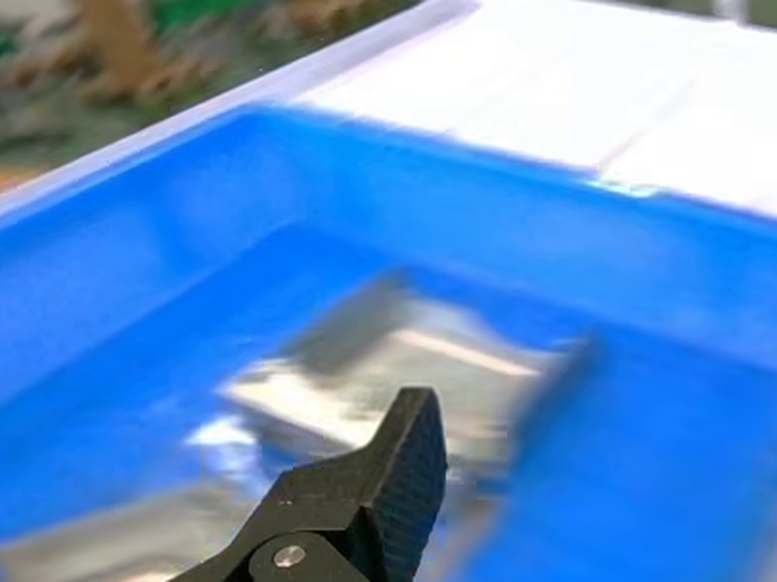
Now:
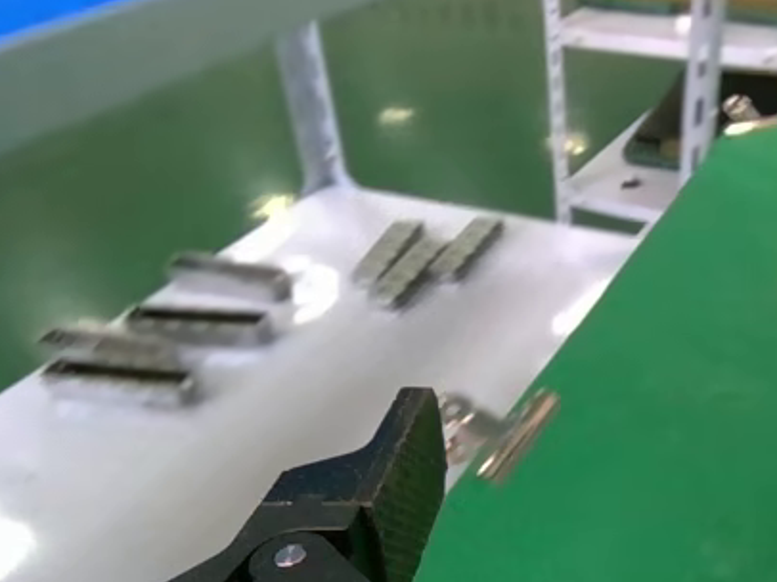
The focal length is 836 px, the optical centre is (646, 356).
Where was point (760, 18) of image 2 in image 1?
out of view
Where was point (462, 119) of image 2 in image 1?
hidden
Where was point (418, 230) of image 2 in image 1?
hidden
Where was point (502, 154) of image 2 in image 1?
hidden
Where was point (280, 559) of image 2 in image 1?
on the gripper
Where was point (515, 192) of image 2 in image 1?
hidden
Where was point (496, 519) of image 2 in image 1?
out of view
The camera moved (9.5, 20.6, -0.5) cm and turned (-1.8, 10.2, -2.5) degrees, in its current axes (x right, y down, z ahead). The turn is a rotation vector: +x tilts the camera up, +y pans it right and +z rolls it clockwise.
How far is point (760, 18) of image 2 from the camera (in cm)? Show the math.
Same point in image 1: out of view, so can't triangulate
Depth ≈ 155.1 cm
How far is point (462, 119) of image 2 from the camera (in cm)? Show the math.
Same point in image 1: hidden, so can't triangulate
Depth ≈ 289.4 cm
